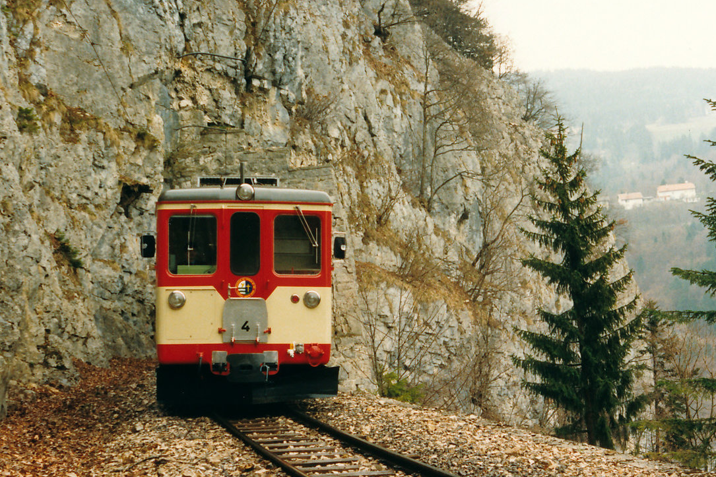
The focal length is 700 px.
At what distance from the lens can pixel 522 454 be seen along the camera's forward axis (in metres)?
7.34

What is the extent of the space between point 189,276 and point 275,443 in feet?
8.93

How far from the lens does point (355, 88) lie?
103 feet

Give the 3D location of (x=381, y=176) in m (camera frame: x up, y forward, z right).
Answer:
(2.79, 31.37, 1.07)

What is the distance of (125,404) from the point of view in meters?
11.2

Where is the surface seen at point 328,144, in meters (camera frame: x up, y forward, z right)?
(3.86, 28.49, -1.21)

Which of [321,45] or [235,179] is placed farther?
[321,45]

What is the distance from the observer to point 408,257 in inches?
1169

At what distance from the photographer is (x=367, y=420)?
9.51 meters

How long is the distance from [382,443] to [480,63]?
147ft

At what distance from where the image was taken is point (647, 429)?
1439 centimetres

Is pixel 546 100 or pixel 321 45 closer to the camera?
pixel 321 45

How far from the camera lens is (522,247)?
1561 inches

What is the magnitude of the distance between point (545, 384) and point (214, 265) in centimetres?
1075

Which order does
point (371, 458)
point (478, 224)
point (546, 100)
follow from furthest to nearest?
1. point (546, 100)
2. point (478, 224)
3. point (371, 458)

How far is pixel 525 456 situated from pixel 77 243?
11976 millimetres

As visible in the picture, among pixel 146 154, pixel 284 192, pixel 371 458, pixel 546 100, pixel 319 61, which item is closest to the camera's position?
pixel 371 458

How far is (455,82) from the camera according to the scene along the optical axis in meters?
38.8

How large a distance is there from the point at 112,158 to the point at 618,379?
1376 cm

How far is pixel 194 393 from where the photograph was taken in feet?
32.0

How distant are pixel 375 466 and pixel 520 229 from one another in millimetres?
12691

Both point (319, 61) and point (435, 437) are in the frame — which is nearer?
point (435, 437)

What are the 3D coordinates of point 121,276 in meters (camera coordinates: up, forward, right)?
(-0.92, 17.04, -5.81)
